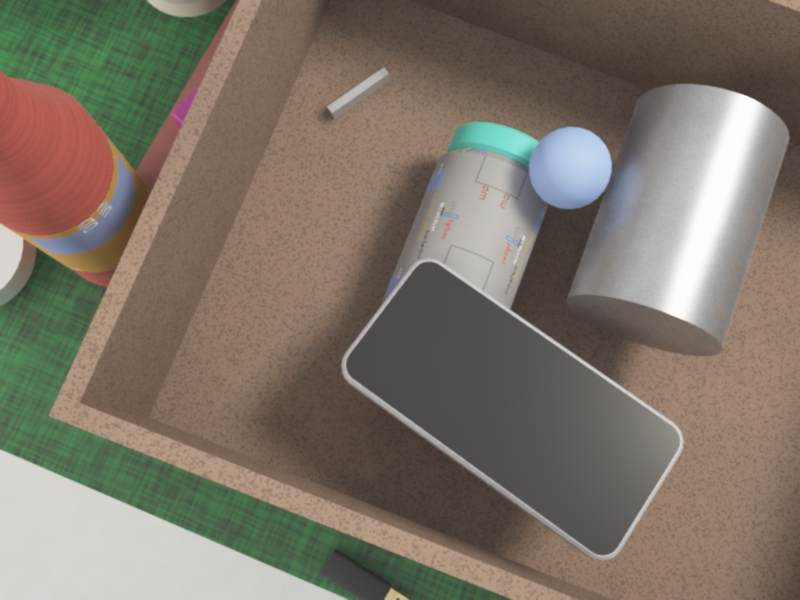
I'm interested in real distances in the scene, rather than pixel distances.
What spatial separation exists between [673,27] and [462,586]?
1.024 ft

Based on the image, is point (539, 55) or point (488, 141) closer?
point (488, 141)

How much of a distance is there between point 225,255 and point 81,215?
12.6 centimetres

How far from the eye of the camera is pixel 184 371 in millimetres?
485

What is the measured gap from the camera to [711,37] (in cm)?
45.2

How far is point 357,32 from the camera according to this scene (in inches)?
20.65

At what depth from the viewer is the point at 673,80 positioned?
1.654 ft

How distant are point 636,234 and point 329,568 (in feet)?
0.759

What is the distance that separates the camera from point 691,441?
0.488 meters

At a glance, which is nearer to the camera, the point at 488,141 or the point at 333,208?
the point at 488,141

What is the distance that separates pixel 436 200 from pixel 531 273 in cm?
8.2

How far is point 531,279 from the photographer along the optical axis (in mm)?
501

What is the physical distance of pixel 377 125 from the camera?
514 mm

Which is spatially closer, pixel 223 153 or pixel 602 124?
pixel 223 153

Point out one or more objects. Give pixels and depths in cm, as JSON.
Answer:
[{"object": "ball", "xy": [570, 168], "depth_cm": 41.9}]

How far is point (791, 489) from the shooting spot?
485 mm

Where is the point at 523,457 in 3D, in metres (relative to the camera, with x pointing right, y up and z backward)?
(0.056, -0.072, -0.404)

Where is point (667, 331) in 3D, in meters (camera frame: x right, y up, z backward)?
(0.128, -0.015, -0.425)
